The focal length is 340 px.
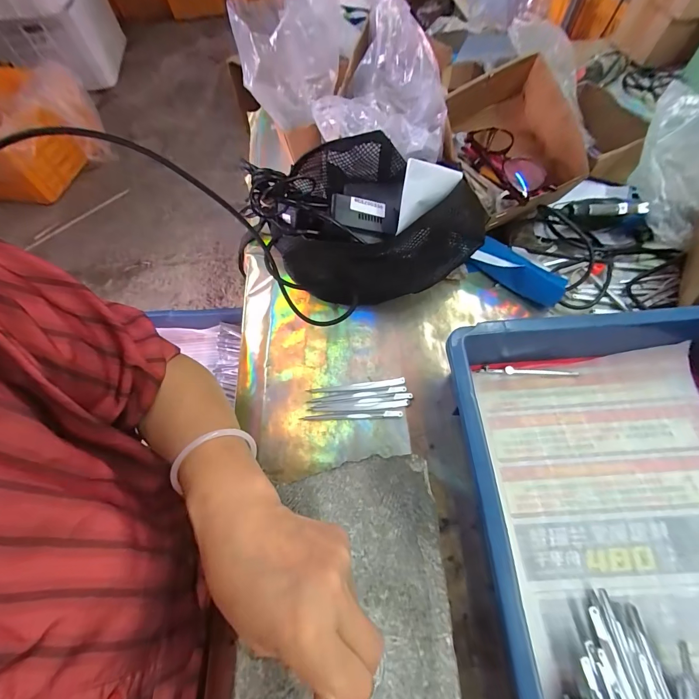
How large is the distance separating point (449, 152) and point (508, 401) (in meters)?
0.291

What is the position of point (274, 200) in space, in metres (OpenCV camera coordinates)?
(-0.086, -0.171, 0.385)

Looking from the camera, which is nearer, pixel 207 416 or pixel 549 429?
pixel 207 416

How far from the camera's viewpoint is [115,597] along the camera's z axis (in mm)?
186

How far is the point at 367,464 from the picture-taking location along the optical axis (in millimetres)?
281

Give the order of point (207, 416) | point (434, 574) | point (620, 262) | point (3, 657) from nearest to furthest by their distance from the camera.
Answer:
1. point (3, 657)
2. point (434, 574)
3. point (207, 416)
4. point (620, 262)

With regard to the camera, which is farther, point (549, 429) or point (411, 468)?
point (549, 429)

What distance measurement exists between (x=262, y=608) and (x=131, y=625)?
3.51 inches

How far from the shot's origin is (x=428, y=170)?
329 mm

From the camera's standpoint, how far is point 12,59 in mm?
1697

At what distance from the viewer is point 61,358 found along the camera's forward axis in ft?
0.690

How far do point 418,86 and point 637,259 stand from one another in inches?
13.64

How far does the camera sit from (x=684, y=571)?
0.281 meters

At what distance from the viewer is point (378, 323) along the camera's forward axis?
0.407m

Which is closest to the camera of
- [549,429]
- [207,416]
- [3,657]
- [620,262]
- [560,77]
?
[3,657]

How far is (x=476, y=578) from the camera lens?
0.295 metres

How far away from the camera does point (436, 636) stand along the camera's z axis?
0.759ft

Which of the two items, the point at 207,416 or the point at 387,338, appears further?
the point at 387,338

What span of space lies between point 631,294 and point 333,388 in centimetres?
37.4

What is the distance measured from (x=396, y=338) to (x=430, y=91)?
269 mm

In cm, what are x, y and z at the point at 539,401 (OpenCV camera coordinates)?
(19.9, 5.4, 35.1)

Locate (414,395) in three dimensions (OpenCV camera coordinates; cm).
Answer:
(7.0, 5.0, 36.4)

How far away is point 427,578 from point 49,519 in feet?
0.780
